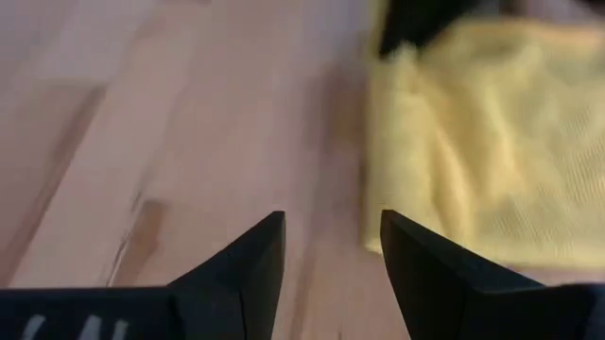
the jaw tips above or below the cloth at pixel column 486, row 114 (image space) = below
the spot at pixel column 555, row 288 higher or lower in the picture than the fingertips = lower
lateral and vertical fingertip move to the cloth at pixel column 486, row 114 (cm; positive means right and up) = +8.8, +2.6
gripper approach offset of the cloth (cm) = 7.3
